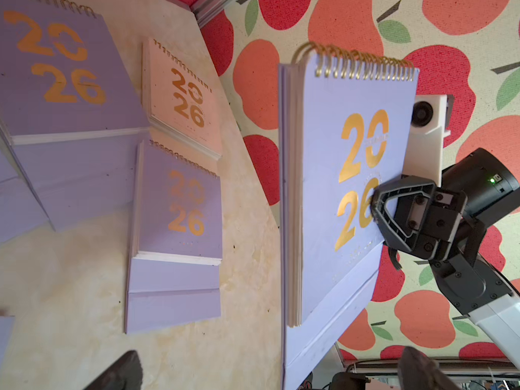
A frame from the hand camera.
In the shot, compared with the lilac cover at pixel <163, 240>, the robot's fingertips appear lower.
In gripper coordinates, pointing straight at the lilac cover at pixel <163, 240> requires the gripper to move down.
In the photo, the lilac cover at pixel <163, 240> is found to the left of the gripper.
